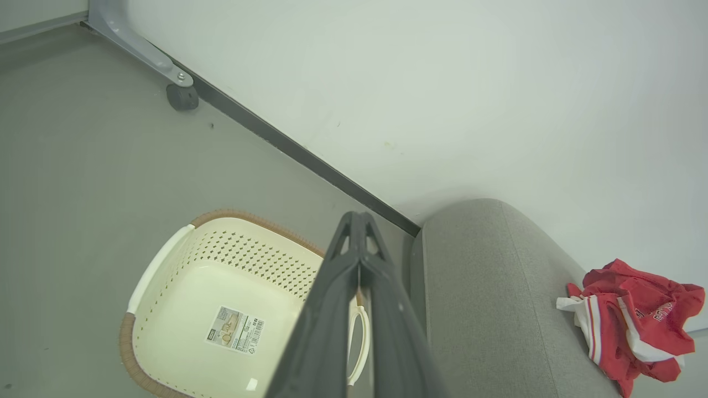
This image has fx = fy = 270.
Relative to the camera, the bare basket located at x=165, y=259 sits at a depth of 12.3 inches.
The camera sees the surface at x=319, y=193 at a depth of 29.0 inches.
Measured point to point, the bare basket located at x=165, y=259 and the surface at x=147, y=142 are 12.6 inches apart.
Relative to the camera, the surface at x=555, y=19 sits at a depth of 17.5 inches.
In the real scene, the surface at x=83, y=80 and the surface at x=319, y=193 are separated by 20.8 inches, point to point.
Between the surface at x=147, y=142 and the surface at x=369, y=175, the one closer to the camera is the surface at x=147, y=142.
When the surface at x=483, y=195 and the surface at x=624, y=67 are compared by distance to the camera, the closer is the surface at x=624, y=67.
